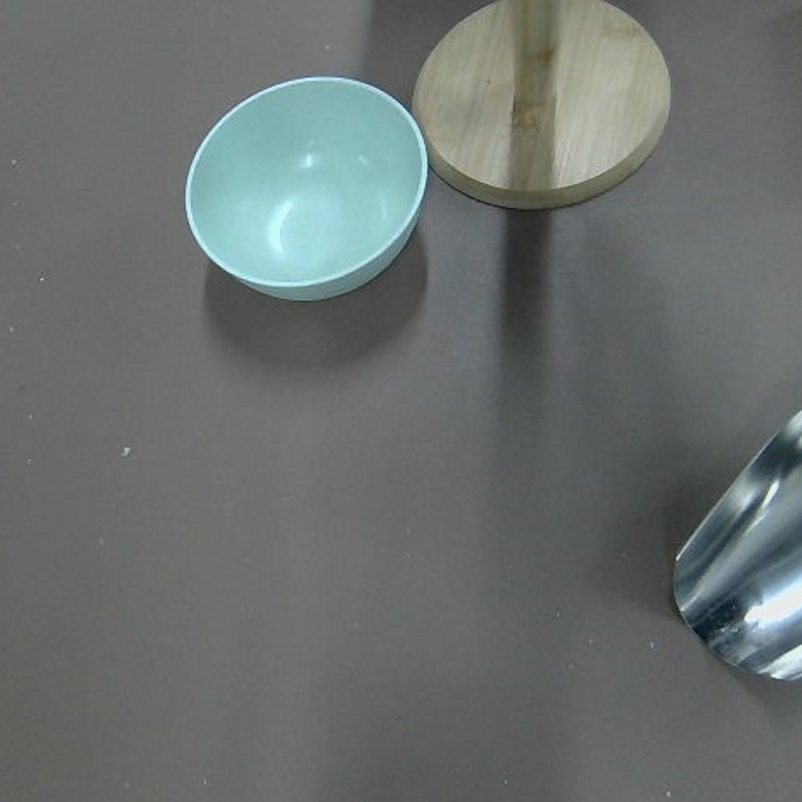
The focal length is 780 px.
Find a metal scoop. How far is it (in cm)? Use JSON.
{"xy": [775, 573], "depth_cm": 34.4}
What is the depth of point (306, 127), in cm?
46.2
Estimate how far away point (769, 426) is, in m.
0.384
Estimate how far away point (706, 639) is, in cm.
35.4
